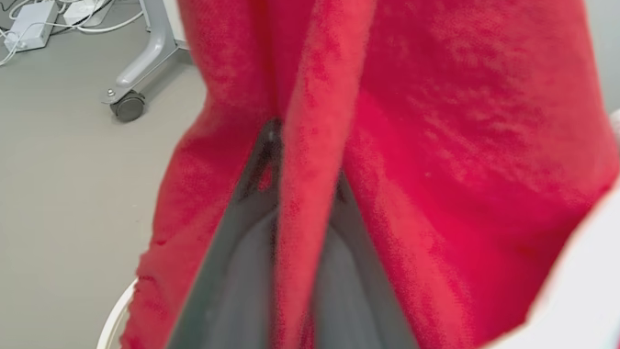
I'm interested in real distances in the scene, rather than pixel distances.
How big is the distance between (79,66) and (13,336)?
62.0cm

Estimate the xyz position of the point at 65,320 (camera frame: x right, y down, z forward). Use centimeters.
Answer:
(-32.7, 19.5, 61.4)

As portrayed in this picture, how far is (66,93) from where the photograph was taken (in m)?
0.93

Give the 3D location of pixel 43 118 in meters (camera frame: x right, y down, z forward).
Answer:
(-0.544, -0.114, 0.885)

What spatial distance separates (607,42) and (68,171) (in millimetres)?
863

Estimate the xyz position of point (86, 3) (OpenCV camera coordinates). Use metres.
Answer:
(-0.602, -0.458, 1.131)

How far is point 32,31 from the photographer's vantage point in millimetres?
1072

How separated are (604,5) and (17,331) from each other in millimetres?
868

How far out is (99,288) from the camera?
2.105 ft

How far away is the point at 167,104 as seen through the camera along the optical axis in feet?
2.91

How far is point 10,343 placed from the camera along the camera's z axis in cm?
60.0

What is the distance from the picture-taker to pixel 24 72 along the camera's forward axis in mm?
998

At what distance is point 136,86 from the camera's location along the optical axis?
92.0 cm

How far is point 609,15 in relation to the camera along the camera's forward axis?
1.779 ft

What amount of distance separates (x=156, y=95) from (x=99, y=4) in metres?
0.45

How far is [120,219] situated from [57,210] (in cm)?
11.7

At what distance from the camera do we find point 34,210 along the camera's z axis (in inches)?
29.00
